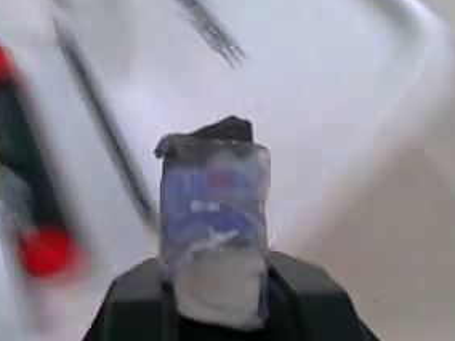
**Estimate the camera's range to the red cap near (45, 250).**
It's 19.8 cm away.

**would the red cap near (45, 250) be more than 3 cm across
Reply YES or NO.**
NO.

